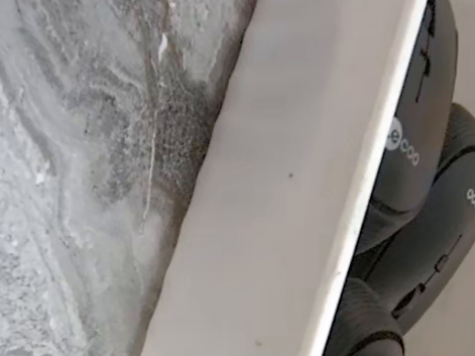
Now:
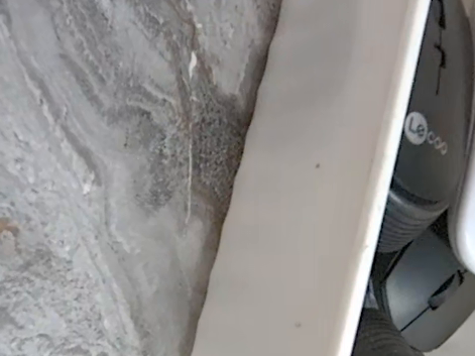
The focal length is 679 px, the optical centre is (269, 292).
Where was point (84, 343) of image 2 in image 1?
[27, 344]
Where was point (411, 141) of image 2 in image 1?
[389, 153]
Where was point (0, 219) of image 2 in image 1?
out of view
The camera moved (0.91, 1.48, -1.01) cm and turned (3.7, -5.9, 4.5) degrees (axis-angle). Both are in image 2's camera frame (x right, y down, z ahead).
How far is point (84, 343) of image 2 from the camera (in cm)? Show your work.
Match in image 1: (27, 344)
Lens distortion: small
Corrected for the turn = (27, 344) rotated by (-3.7, 5.9, -4.5) degrees = (108, 402)
Disparity in y = 402 - 343 = 59 px
Pixels from centre = 402 - 292 = 110 px
Depth = (focal length · move down - pixels from centre · move ahead) / disparity = (679 · 1.48 - 110 · (-1.01)) / 59 = (1004.92 - (-111.1)) / 59 = 1116.02 / 59 = 18.9 cm
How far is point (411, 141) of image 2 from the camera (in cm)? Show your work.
Match in image 1: (389, 153)
Lens distortion: small, but non-square pixels can throw off triangulation
Depth by eye ≈ 20.0 cm
